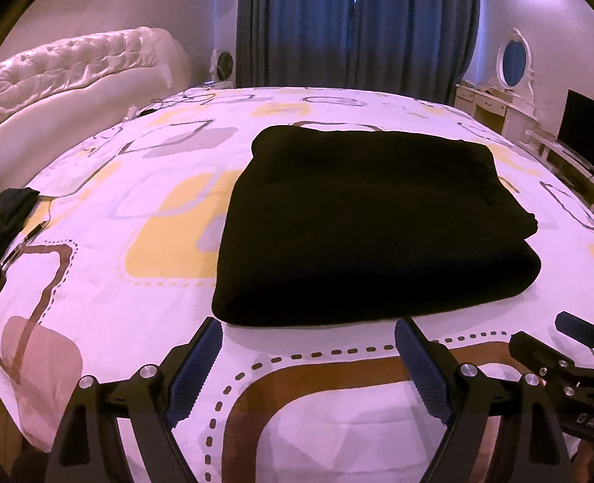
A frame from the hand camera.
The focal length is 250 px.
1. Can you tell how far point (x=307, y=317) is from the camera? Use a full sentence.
From the lens, point (x=307, y=317) is about 0.150 m away.
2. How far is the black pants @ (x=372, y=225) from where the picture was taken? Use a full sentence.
Relative to the camera, the black pants @ (x=372, y=225) sit at a depth of 0.158 m.
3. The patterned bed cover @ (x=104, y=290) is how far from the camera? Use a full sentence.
The scene depth at the patterned bed cover @ (x=104, y=290) is 0.177 m.
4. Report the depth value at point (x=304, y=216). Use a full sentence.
The image puts point (x=304, y=216) at a depth of 0.166 m.
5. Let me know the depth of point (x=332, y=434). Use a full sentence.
Point (x=332, y=434) has a depth from the camera of 0.101 m.
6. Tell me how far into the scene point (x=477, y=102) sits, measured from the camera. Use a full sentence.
The depth of point (x=477, y=102) is 1.805 m.
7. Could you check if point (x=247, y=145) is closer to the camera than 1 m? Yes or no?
Yes
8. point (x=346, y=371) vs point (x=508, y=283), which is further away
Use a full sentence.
Ranking point (x=346, y=371) and point (x=508, y=283) by depth, the farther comes out as point (x=508, y=283).
